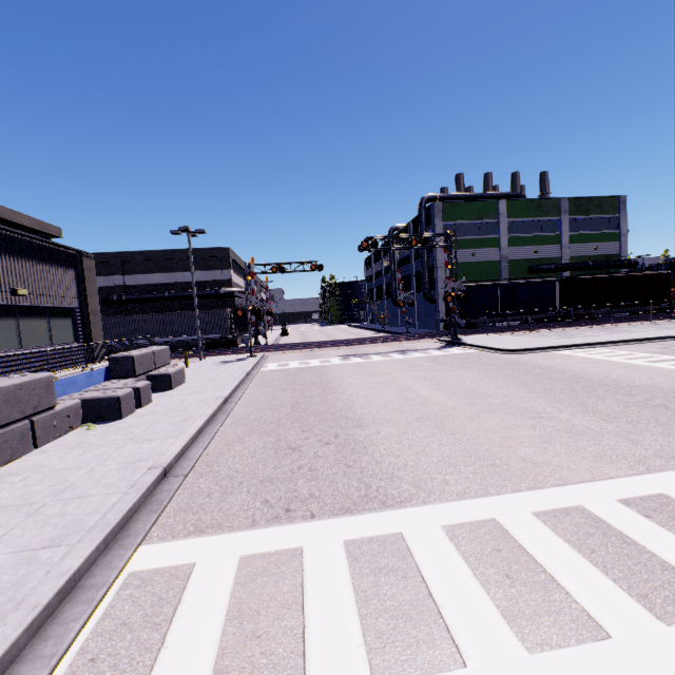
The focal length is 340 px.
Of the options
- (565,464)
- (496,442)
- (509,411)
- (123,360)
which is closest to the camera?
(565,464)

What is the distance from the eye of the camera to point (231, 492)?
624 centimetres

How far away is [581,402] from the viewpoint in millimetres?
10078

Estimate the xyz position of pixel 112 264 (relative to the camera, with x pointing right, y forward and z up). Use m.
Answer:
(-23.52, 35.25, 7.66)

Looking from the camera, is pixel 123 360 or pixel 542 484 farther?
pixel 123 360

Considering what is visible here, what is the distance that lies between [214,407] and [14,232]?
29.9 ft

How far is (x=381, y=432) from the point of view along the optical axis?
872 centimetres

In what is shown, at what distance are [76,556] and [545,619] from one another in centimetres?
548

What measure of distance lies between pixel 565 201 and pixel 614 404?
135 feet

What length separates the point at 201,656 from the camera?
320cm

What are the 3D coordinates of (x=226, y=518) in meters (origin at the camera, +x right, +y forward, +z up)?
(-1.78, 5.41, -2.90)

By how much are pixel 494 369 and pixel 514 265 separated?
99.1 ft

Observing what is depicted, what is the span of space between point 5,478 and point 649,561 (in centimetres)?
1085

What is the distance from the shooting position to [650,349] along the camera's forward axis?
1842cm

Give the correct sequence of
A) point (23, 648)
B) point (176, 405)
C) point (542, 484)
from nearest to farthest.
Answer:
point (23, 648) → point (542, 484) → point (176, 405)

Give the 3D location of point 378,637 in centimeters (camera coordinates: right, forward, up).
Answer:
(39, 326, -290)

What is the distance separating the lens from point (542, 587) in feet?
12.1

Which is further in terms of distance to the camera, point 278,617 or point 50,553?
point 50,553

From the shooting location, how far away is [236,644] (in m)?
3.29

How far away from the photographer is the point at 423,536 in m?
4.66

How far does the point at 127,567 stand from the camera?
445 cm

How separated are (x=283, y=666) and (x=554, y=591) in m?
2.90

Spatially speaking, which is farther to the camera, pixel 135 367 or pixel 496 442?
pixel 135 367
